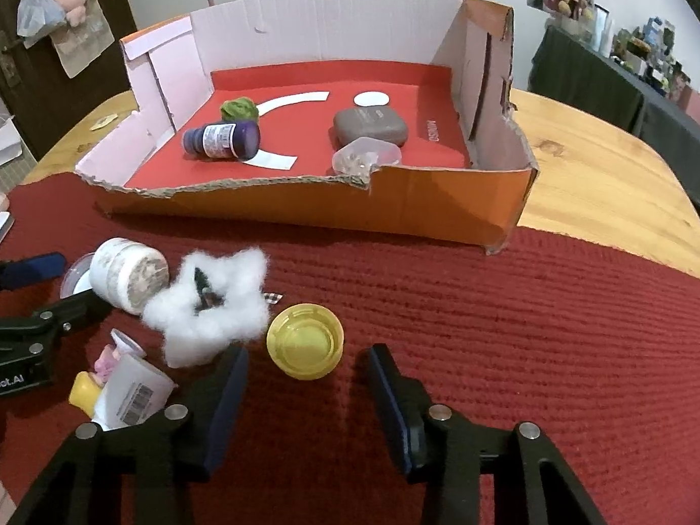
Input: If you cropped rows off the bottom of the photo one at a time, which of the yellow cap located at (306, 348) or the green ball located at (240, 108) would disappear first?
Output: the yellow cap
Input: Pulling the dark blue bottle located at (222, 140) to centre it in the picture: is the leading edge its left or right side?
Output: right
